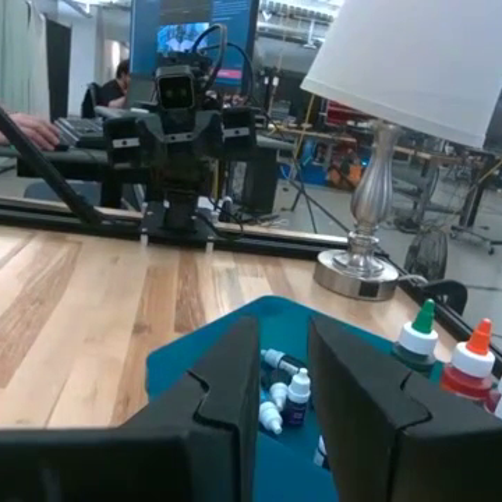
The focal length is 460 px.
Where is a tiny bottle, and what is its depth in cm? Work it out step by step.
Location: (299, 389)
Edges: (292, 425), (304, 368)
Size in the image = sqrt((304 - 292)^2 + (425 - 368)^2) = 58 px
Real size ≈ 4.7 cm
Distance from the camera = focal length * real size / size in the image = 460 * 4.7 / 58 = 37.3 cm
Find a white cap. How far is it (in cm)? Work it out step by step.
Location: (420, 342)
Edges: (400, 333), (435, 346)
Size in the image = sqrt((435 - 400)^2 + (346 - 333)^2) = 37 px
Real size ≈ 2.7 cm
Distance from the camera = focal length * real size / size in the image = 460 * 2.7 / 37 = 33.6 cm
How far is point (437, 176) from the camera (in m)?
4.559
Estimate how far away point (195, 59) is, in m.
0.622
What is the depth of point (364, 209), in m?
0.673
